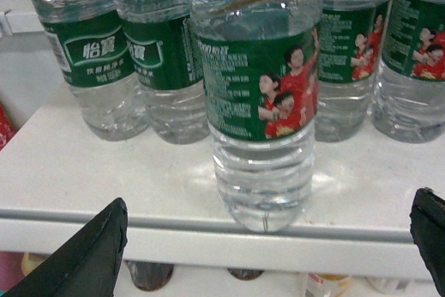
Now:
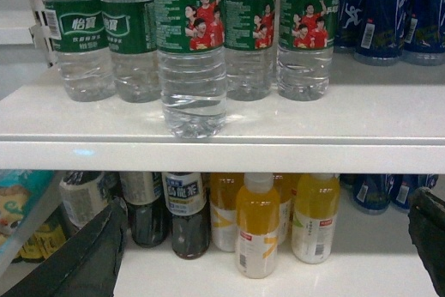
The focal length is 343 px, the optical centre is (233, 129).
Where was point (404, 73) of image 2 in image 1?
out of view
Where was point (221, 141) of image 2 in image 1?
[304, 233]
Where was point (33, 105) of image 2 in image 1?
[51, 146]
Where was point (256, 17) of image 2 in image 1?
[360, 37]
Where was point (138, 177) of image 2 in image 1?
hidden
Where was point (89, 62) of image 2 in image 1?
[112, 96]
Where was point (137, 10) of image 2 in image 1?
[173, 32]
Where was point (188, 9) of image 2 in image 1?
[264, 79]
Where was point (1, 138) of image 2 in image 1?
[12, 211]
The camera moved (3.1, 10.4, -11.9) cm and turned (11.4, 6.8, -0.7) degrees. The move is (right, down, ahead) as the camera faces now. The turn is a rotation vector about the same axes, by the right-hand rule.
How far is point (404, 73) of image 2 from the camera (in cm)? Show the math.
Match in image 1: out of view, so can't triangulate
Estimated depth ≈ 49.0 cm
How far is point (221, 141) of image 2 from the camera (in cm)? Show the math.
Match in image 1: (304, 233)
Lens distortion: small
Corrected for the turn = (304, 233) rotated by (-11.4, -6.8, 0.7) degrees = (265, 311)
Parallax in y = 311 − 141 = 170 px
Pixels from centre = 311 − 129 = 182 px
Depth = (focal length × move down − pixels from centre × move ahead) ÷ parallax = (343 × 10.4 − 182 × (-11.9)) ÷ 170 = (3567.2 − (-2165.8)) ÷ 170 = 5733 ÷ 170 = 33.7 cm
